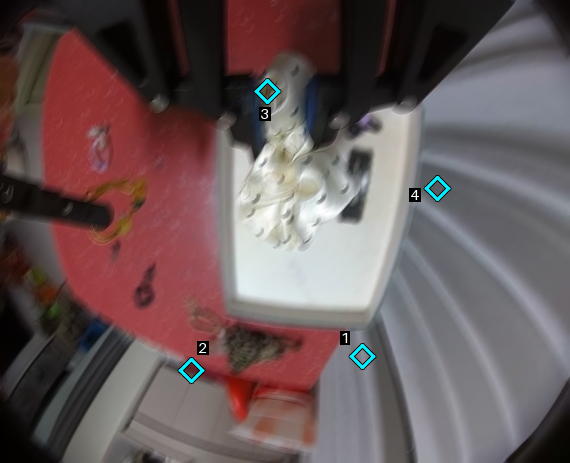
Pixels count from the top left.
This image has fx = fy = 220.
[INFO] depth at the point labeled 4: 39 cm.
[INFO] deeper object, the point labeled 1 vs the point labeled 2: The point labeled 2.
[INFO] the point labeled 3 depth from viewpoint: 9 cm.
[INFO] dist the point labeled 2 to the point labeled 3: 122 cm.
